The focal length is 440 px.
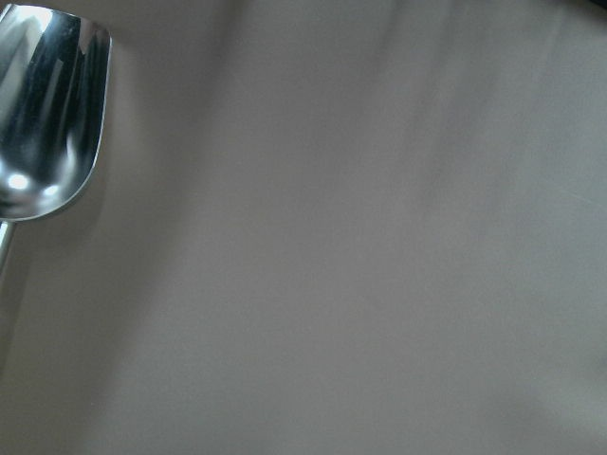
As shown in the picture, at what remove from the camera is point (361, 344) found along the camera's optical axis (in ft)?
1.131

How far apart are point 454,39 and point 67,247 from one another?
0.324 m

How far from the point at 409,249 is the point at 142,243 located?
0.201 m

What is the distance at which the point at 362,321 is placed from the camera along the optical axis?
34.3cm

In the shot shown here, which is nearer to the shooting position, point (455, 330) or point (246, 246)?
point (246, 246)

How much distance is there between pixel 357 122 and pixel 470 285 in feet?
0.515

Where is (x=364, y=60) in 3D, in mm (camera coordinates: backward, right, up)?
(-324, 44, 123)

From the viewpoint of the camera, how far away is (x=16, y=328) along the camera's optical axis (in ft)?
1.048

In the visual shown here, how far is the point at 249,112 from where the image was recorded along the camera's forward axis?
32.0cm

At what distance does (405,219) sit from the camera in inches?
13.32

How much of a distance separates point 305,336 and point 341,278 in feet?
0.176

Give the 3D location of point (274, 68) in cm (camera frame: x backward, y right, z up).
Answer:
(-31.9, -2.2, 11.5)

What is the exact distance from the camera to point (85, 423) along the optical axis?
0.330 metres

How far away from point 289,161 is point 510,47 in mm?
189

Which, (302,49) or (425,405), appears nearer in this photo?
(302,49)

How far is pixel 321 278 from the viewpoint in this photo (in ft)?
1.105

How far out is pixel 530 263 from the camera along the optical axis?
35.1 cm

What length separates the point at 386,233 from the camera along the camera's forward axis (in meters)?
0.338

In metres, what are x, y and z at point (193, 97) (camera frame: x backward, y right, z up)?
(-0.316, -0.080, 0.093)

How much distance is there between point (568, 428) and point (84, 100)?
0.452 meters
